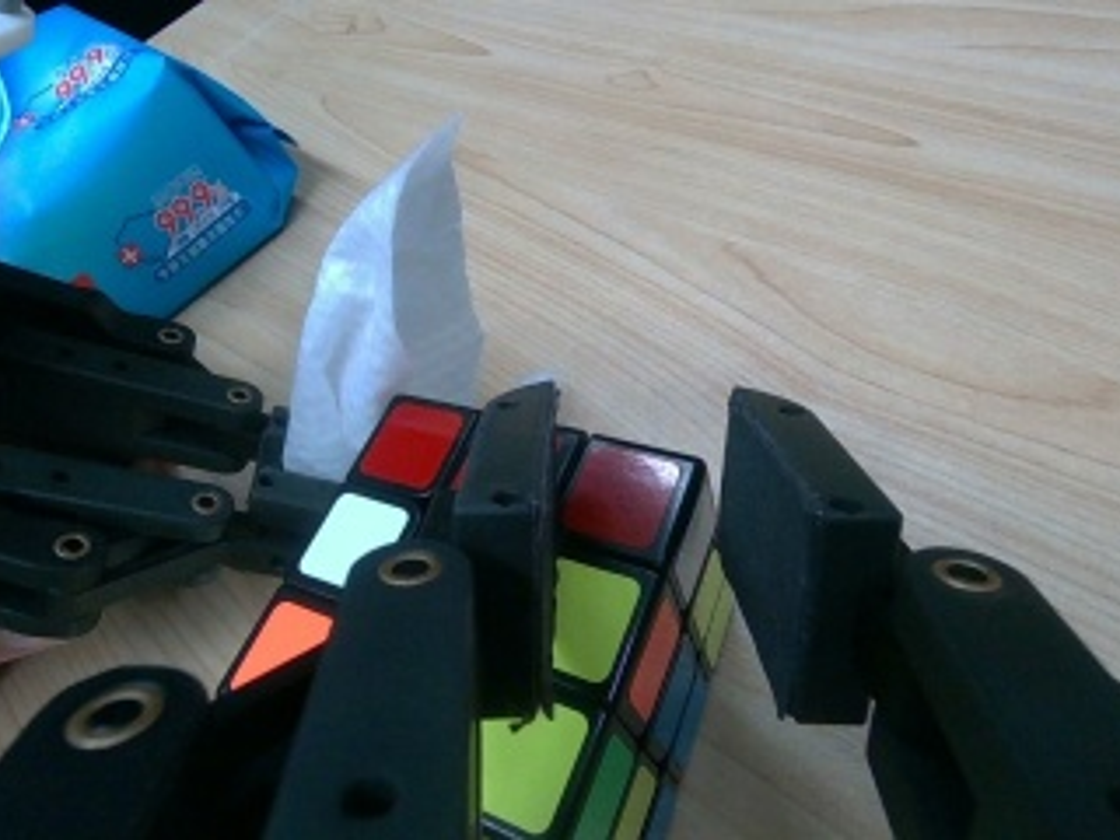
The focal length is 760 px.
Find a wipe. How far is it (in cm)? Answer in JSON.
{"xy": [393, 337], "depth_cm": 12.4}
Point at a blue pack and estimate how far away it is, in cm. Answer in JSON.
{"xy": [127, 197], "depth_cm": 22.7}
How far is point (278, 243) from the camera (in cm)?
27.0
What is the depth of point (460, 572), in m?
0.068
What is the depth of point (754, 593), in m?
0.090
